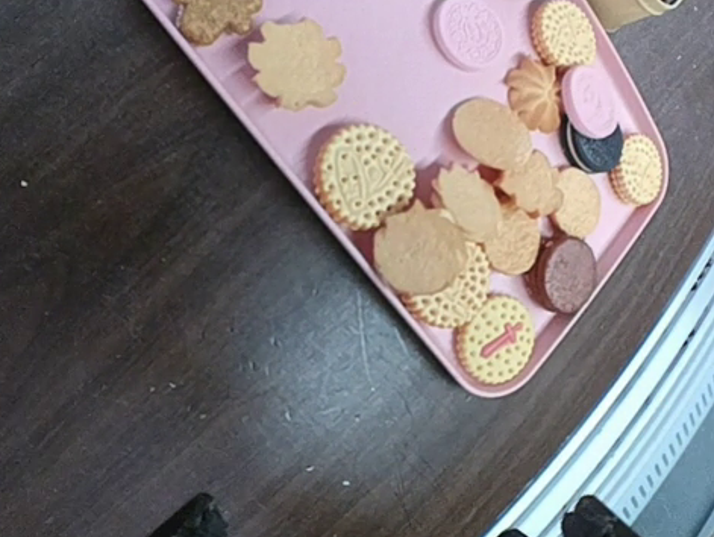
The point at 358,430 has a depth from the camera of 247 mm.
The point at 488,150 sits 243 mm from the camera.
The point at 411,123 and the point at 358,430 sit about 154 mm from each other.
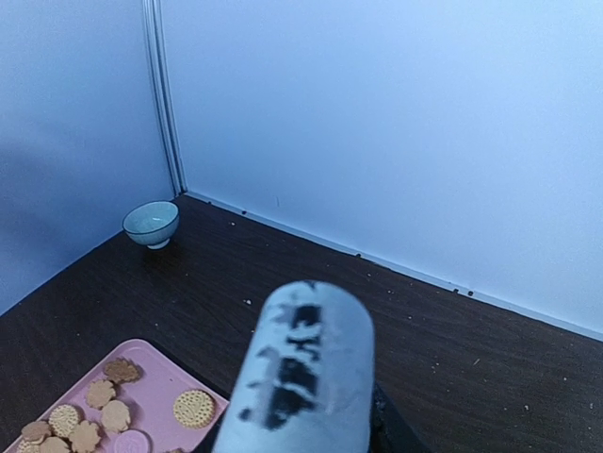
The point at 541,59 has a depth from the camera of 277 mm.
The point at 473,437 sits 268 mm from the camera.
The point at 473,437 and the point at 79,163 sit about 790 mm from each other.
